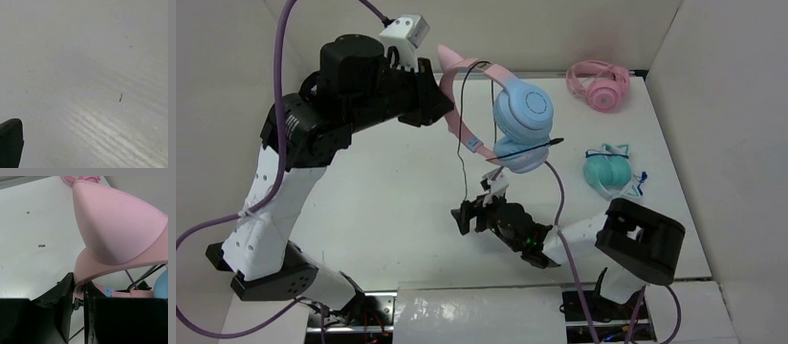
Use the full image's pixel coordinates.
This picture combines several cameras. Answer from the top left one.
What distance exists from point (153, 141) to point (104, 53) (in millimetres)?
85

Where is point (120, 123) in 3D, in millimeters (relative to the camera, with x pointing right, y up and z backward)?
(27, -29, -231)

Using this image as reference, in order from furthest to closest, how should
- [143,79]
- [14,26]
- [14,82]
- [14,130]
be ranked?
[14,26] → [14,82] → [143,79] → [14,130]

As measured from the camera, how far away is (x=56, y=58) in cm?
27.8

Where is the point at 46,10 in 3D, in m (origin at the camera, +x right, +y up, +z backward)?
(-0.034, 0.069, -0.306)

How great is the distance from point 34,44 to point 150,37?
105 mm

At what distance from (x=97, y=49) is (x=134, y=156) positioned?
3.77 inches

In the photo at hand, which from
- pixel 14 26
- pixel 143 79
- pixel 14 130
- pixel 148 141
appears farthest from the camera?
pixel 14 26

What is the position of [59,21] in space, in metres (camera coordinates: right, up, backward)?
(-0.021, 0.056, -0.295)

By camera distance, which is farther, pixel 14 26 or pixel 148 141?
pixel 14 26

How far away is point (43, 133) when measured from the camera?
9.85 inches

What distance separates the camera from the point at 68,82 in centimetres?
26.2

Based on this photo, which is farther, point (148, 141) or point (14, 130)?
point (148, 141)

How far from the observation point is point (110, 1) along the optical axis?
285 mm

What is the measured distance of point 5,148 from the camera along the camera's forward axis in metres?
0.13

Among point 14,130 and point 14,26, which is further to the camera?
point 14,26

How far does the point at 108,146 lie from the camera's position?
22.7 cm

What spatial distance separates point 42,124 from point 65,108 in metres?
0.02

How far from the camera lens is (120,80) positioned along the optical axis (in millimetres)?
247

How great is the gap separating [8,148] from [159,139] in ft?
0.38

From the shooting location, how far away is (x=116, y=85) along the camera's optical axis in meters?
0.25

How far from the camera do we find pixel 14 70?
0.29 meters

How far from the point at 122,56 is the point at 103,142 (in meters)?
0.07
